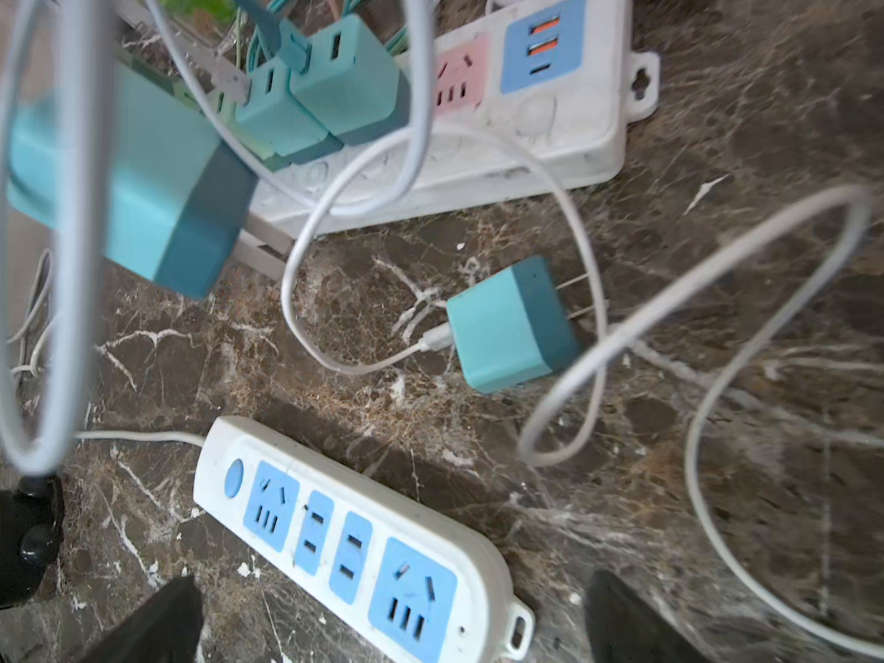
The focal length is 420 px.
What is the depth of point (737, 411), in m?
0.14
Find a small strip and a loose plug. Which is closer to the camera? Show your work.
Small strip: pixel (351, 551), depth: about 18.5 cm
Loose plug: pixel (507, 324), depth: about 15.7 cm
Depths: 15.7 < 18.5
Closer: loose plug
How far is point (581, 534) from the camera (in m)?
0.16
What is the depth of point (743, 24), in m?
0.17
